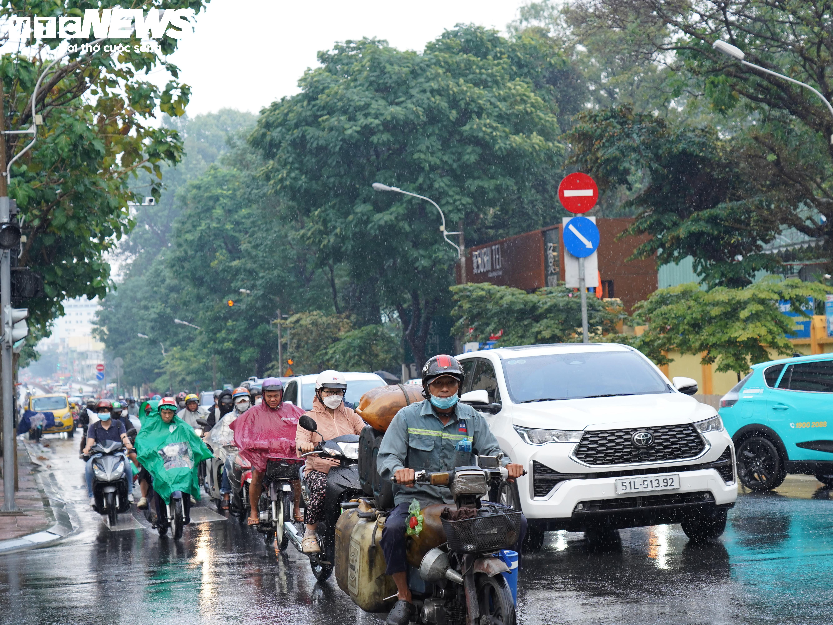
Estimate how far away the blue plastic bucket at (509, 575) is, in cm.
589.8
